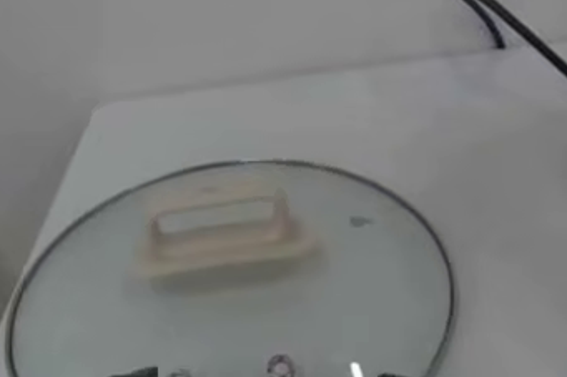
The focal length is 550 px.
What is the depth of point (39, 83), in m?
0.593
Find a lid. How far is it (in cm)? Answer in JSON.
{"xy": [250, 276], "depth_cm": 35.4}
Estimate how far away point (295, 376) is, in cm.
28.9
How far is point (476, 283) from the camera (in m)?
0.333
